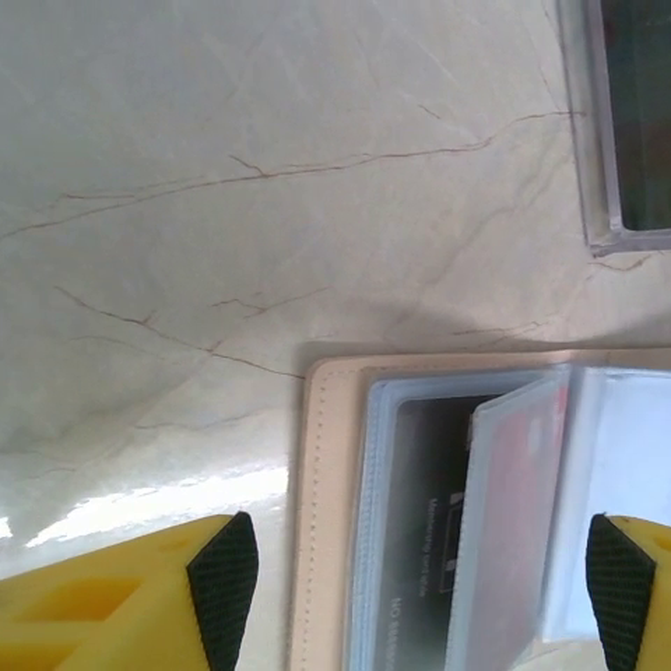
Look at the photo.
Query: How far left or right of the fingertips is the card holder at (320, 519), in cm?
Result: I'd say 2.6 cm to the left.
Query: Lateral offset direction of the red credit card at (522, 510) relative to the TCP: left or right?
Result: Confirmed: right.
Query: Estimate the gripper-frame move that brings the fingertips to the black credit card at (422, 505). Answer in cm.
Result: It's 0.1 cm to the right, 3.3 cm down and 4.5 cm forward.
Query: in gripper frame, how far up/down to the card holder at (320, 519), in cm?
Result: The up/down offset of the card holder at (320, 519) from the tool axis, in the gripper's own frame, is 3.2 cm down.
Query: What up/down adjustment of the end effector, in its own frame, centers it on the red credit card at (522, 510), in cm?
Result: The TCP, moving up or down in gripper coordinates to center on the red credit card at (522, 510), needs to go 4.7 cm down.
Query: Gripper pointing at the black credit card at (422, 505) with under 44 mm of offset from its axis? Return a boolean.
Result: true
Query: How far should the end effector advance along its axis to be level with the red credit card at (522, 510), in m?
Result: That'd be 0.057 m.
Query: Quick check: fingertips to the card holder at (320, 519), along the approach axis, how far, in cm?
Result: 3.9 cm forward.
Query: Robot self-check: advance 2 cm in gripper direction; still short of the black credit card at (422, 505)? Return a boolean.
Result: true
